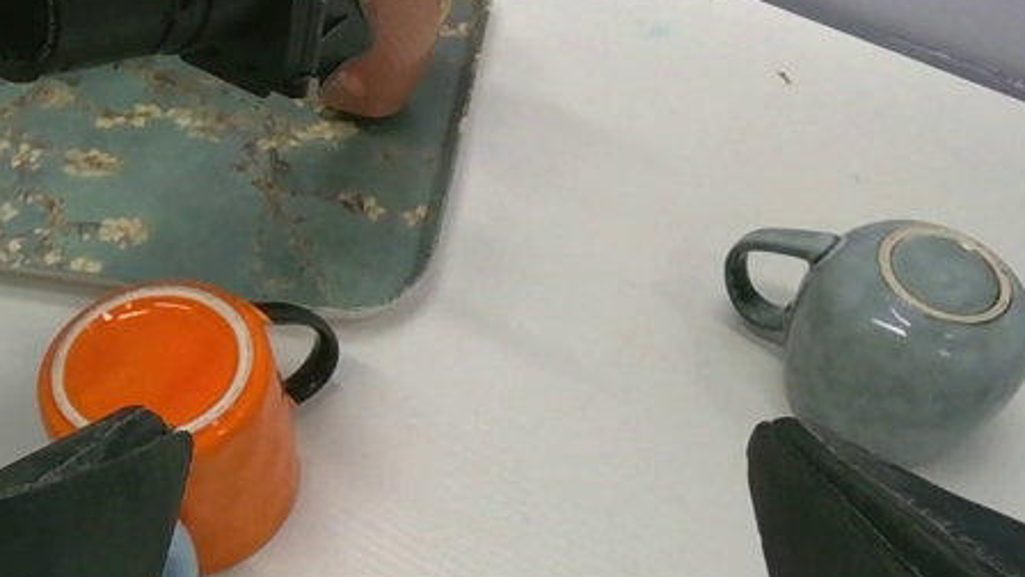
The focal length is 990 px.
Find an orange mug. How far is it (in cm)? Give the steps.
Location: (163, 351)
Opposite edges: (103, 301), (298, 478)
Span in the image = √((298 - 103)² + (478 - 301)²) = 263 px
True span ≈ 10.1 cm
Depth = focal length × true span / span in the image = 990 × 10.1 / 263 = 38.0 cm
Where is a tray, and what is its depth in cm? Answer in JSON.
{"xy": [122, 177], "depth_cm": 51.1}
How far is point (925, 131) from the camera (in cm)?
58.7
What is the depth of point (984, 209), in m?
0.55
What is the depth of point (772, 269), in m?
0.51
